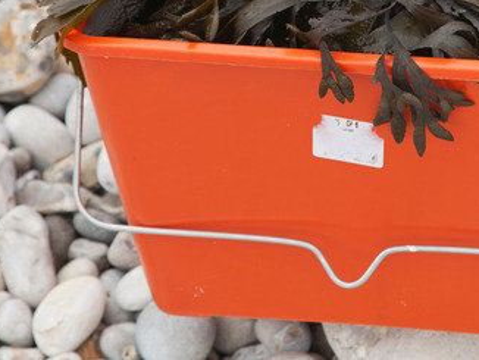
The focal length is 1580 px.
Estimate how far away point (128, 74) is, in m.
0.883
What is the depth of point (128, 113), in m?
0.902
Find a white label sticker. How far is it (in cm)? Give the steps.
Location: (348, 141)
Edges: (315, 131), (384, 153)
Span in pixels = √((384 - 315)² + (153 - 131)²) = 72 px
Real span ≈ 4.1 cm
Depth = focal length · real span / span in pixels = 1580 · 4.1 / 72 = 90.0 cm
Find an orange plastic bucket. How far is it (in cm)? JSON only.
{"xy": [371, 180], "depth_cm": 89.7}
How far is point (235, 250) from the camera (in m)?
0.964
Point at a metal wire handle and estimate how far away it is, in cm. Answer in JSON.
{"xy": [398, 247], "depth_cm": 92.0}
